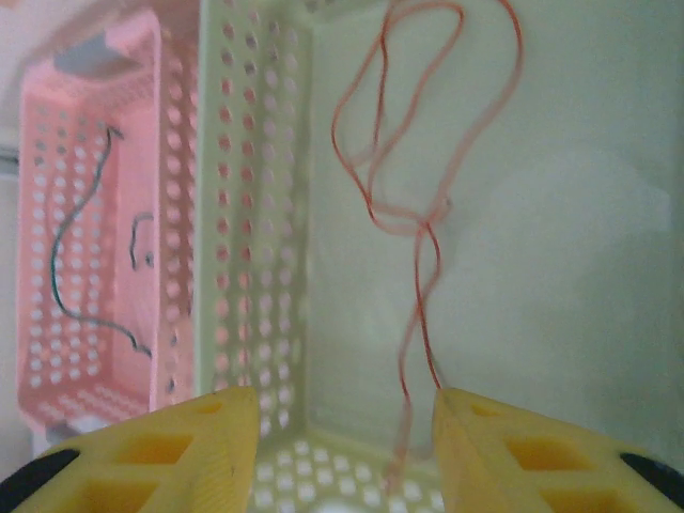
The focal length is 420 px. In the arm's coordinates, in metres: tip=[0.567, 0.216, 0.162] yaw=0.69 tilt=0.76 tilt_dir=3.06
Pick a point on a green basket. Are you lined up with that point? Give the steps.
Green basket: at (258, 214)
Where the gripper would land if it went straight down: (502, 333)
Offset right in the image ≈ -0.126 m
Offset up in the image ≈ 0.064 m
Image right, in the arm's axes = (cos(yaw), sin(yaw)) = (cos(0.69), sin(0.69)) = (0.771, 0.637)
Image up, in the arm's axes = (-sin(yaw), cos(yaw)) = (-0.637, 0.771)
Move = offset right * image right + offset up * image up = -0.126 * (0.771, 0.637) + 0.064 * (-0.637, 0.771) = (-0.138, -0.031) m
New position = tip + move = (0.567, 0.216) + (-0.138, -0.031) = (0.429, 0.185) m
Distance to move = sqrt((-0.138)^2 + (-0.031)^2) = 0.141 m
Lined up (within 0.02 m)? 0.141 >= 0.02, so no
